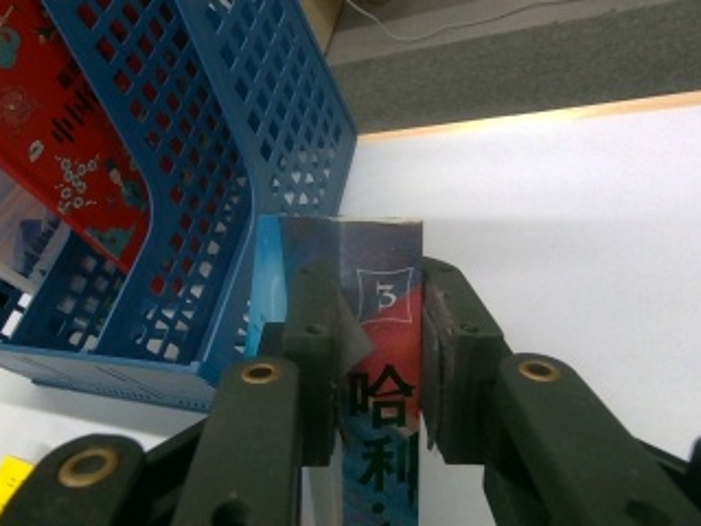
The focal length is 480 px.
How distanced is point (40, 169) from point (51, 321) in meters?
0.119

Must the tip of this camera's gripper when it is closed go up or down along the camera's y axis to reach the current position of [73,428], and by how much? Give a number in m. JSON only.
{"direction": "down", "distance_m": 0.122}

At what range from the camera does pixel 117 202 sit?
1.052ft

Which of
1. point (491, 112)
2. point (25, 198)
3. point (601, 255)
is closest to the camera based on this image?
point (601, 255)

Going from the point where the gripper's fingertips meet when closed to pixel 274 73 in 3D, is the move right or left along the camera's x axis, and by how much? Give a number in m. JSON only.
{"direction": "left", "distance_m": 0.052}

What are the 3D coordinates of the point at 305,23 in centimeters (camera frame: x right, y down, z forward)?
(-3.2, -16.9, 33.3)

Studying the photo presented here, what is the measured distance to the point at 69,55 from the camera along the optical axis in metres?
0.273

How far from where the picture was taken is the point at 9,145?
24.9cm

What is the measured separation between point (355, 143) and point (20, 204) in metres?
0.260

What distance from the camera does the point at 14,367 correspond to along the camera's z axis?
349 millimetres

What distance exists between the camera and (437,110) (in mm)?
1395

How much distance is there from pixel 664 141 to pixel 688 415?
0.594 ft

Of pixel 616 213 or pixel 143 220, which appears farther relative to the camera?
pixel 143 220

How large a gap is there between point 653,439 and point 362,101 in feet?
4.716

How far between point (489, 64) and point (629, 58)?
357 mm

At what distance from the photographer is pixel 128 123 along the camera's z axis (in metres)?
0.293

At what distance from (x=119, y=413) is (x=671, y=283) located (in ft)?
1.234

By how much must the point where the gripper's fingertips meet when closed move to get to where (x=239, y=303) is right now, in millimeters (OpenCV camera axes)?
(-66, 16, 150)

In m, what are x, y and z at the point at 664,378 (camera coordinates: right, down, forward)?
(0.160, 0.059, 0.248)

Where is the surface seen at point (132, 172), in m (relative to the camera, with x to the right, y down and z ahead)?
(-0.155, -0.065, 0.331)

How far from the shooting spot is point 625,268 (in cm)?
28.4

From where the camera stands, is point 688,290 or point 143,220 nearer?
point 688,290

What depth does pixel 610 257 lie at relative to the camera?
0.954ft

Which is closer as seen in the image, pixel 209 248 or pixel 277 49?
pixel 277 49

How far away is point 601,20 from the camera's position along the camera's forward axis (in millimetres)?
1360

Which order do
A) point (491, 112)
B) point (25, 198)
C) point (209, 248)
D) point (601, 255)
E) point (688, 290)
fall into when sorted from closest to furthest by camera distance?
point (688, 290)
point (601, 255)
point (25, 198)
point (209, 248)
point (491, 112)

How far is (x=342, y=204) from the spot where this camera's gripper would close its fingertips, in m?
0.279
